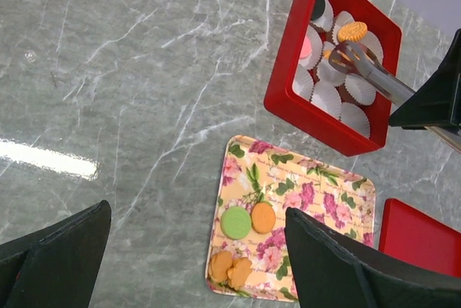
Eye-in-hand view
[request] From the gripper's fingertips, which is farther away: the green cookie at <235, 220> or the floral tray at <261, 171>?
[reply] floral tray
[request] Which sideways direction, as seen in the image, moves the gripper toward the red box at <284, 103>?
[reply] right
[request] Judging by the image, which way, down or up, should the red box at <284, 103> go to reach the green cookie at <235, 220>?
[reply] down
